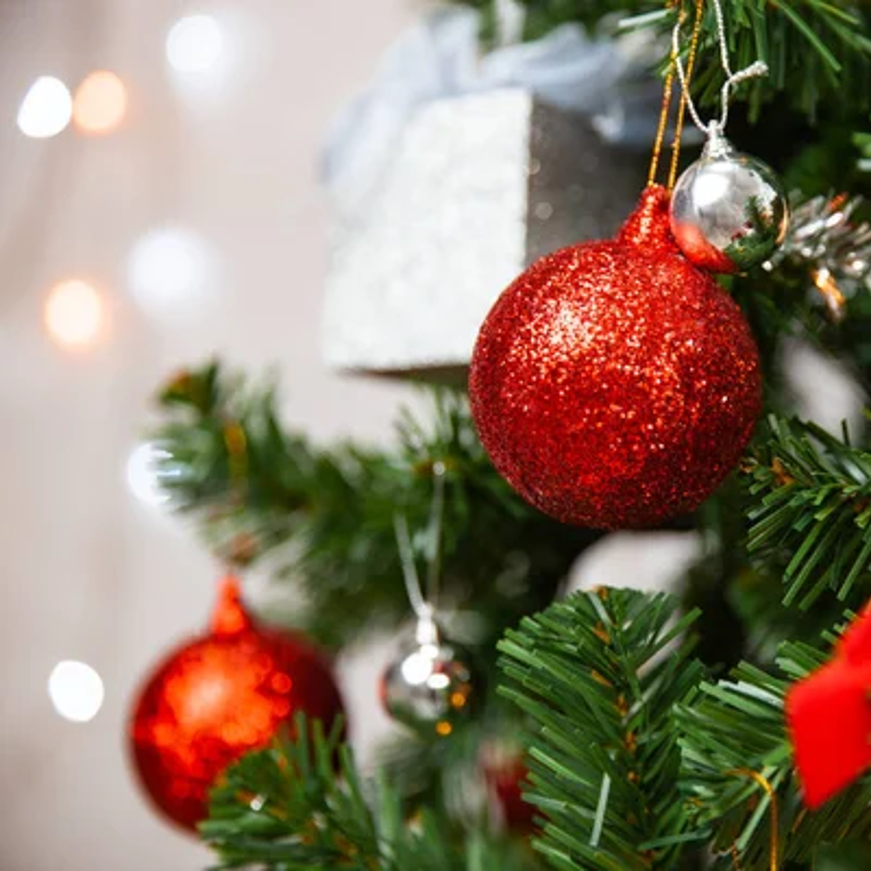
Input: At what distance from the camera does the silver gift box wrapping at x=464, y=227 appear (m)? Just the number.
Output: 0.470
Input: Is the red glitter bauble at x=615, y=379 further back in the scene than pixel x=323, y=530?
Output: no
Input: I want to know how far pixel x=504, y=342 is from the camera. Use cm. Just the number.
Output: 37.1
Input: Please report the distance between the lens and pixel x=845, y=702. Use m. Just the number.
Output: 0.288
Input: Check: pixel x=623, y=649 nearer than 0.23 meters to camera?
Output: no
